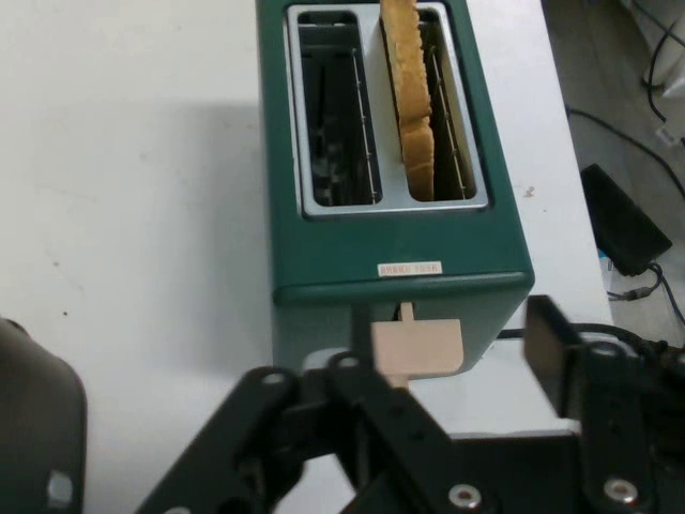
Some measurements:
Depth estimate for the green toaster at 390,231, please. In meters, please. 0.302 meters
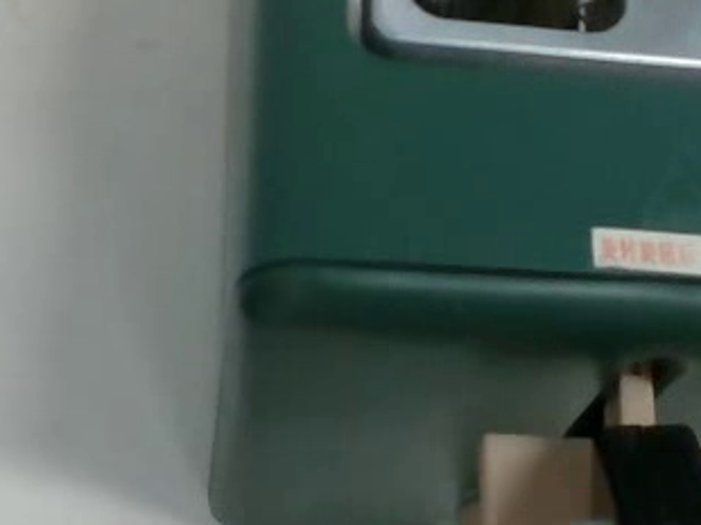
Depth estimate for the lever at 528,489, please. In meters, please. 0.201 meters
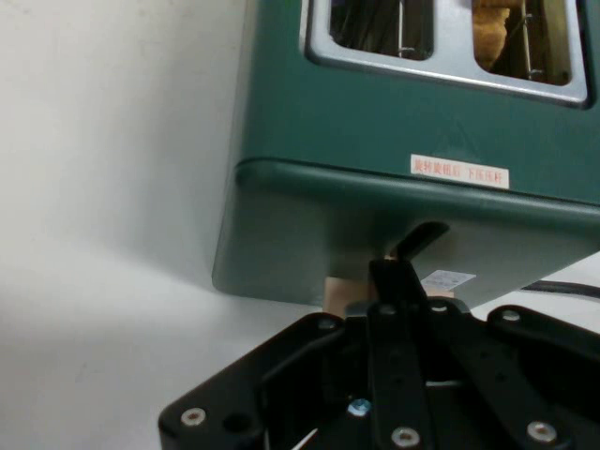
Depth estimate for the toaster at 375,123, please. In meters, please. 0.156 meters
